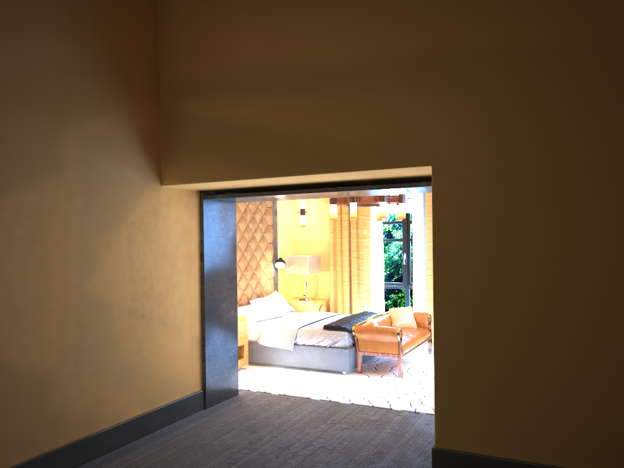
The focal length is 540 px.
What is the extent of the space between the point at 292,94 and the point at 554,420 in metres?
3.03

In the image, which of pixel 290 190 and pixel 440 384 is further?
pixel 290 190

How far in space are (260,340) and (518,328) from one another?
13.5 ft

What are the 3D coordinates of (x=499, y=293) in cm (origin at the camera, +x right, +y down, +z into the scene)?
(126, 32, 364)

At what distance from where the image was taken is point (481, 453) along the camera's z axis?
146 inches

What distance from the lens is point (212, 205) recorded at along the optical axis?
556 centimetres

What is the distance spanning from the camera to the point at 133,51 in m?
4.64

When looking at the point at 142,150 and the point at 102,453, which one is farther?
the point at 142,150

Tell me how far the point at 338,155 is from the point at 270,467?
2.40 m

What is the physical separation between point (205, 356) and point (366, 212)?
440 cm

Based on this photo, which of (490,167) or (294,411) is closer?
(490,167)

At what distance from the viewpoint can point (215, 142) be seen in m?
4.67

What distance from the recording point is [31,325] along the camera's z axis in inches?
148

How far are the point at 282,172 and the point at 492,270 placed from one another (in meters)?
1.79

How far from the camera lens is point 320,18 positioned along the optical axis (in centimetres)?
421

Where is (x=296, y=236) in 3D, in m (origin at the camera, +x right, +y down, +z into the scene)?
(-0.28, -0.16, 9.77)

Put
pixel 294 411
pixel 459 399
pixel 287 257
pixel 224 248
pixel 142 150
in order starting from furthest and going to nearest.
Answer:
pixel 287 257, pixel 224 248, pixel 294 411, pixel 142 150, pixel 459 399

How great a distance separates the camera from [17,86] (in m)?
3.68

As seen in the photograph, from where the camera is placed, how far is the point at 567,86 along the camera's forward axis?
345 cm

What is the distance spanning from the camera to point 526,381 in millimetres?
3576

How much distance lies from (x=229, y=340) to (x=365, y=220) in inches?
155

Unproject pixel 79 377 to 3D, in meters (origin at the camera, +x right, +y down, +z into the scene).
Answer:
(-1.77, 1.01, 4.11)

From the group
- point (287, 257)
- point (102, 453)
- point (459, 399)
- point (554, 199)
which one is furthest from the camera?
point (287, 257)
